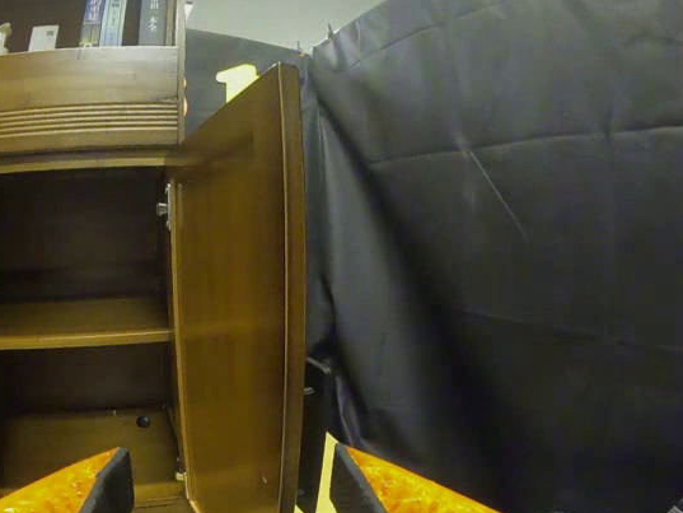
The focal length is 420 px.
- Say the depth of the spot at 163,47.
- ~15.4 inches.
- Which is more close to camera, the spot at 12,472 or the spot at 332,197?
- The spot at 12,472.
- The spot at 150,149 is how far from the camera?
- ~15.4 inches.
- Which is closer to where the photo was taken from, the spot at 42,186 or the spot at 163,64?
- The spot at 163,64.
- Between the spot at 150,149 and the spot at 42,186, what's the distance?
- ~16.5 inches.
